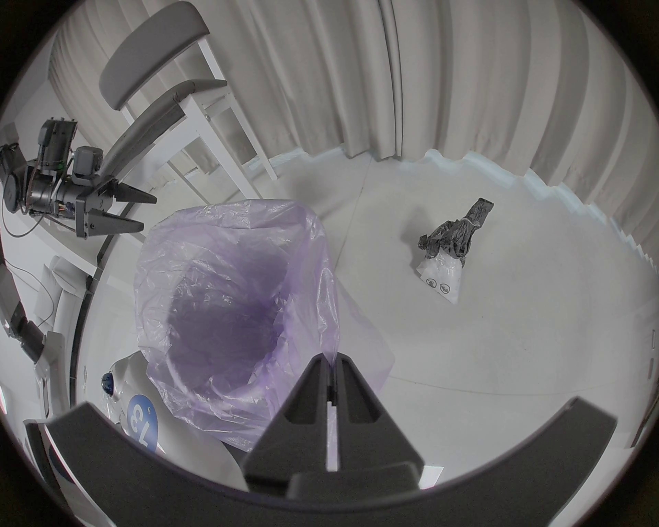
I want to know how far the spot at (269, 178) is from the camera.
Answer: I'd say 72.1 centimeters.
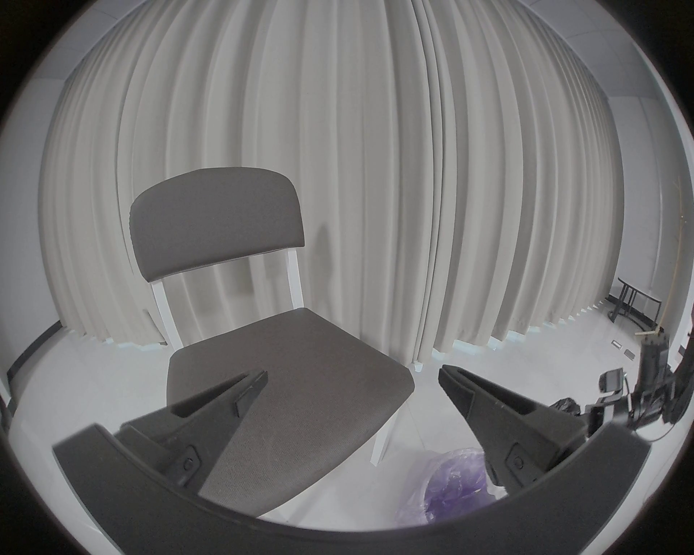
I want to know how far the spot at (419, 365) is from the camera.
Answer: I'd say 83.7 centimeters.
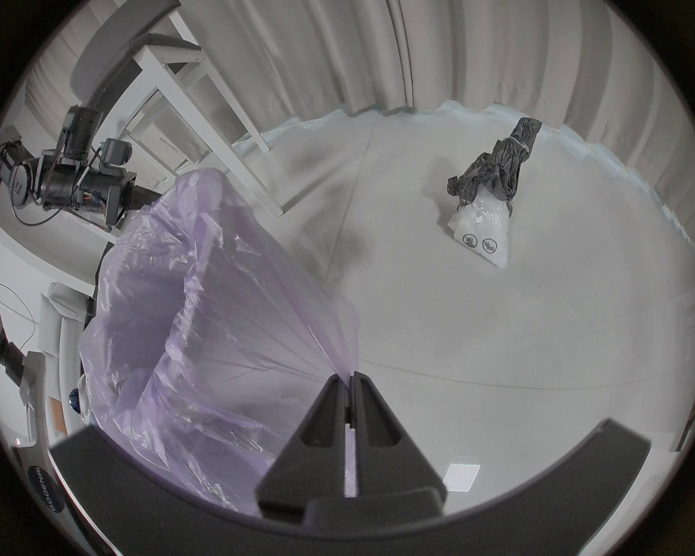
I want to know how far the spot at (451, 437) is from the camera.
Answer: I'd say 18.6 centimeters.
